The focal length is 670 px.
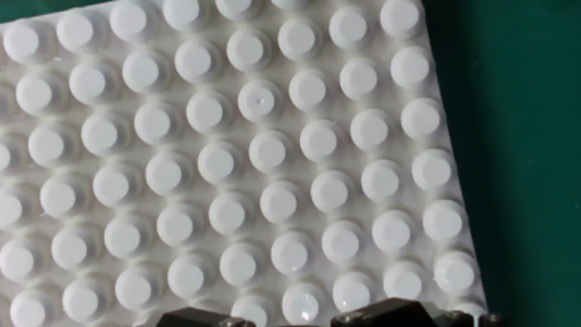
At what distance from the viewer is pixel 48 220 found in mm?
418

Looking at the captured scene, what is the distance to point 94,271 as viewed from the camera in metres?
0.421

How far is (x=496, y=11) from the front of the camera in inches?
17.45

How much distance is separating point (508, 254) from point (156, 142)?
9.56 inches

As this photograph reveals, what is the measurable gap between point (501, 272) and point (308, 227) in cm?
13.8

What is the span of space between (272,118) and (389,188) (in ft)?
0.272

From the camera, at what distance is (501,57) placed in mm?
445

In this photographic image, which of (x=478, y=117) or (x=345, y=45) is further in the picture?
(x=478, y=117)

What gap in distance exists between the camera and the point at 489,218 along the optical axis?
45.2 cm

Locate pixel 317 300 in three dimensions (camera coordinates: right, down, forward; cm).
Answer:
(1.7, 8.4, 41.7)

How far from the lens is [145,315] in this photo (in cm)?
42.1

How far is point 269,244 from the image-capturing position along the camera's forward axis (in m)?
0.420

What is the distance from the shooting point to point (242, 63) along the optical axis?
1.333ft

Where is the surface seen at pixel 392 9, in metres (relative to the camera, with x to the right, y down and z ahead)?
(0.062, -0.093, 0.404)

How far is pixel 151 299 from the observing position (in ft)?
1.380

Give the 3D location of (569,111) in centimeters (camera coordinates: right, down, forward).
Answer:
(18.6, -3.5, 44.8)

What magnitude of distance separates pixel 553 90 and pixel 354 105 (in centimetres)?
14.1

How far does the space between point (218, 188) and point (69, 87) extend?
0.110 meters

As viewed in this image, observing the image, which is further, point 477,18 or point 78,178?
point 477,18

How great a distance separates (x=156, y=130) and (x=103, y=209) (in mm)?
59

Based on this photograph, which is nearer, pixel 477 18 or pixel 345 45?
pixel 345 45
